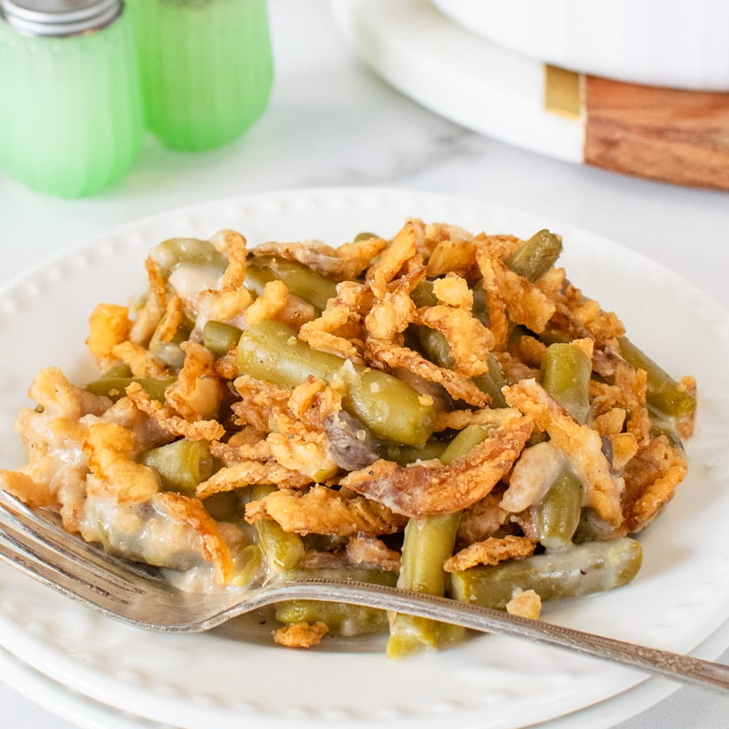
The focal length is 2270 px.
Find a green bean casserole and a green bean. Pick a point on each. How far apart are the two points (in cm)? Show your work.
Green bean casserole: pixel (361, 427), depth ≈ 50.3 cm
Green bean: pixel (429, 561), depth ≈ 48.6 cm
Gap in the image plane ≈ 3.0 cm
Depth gap = 50.3 − 48.6 = 1.7 cm
Distance = √(gap in the image plane² + depth gap²) = √(3.0² + 1.7²) = 3.4 cm
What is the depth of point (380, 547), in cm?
49.6
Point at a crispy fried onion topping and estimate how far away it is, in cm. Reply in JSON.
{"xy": [443, 476], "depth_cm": 48.8}
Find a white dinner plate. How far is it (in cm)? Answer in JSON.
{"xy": [351, 681], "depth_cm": 46.5}
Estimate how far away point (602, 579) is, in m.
0.484
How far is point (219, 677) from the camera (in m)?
0.464
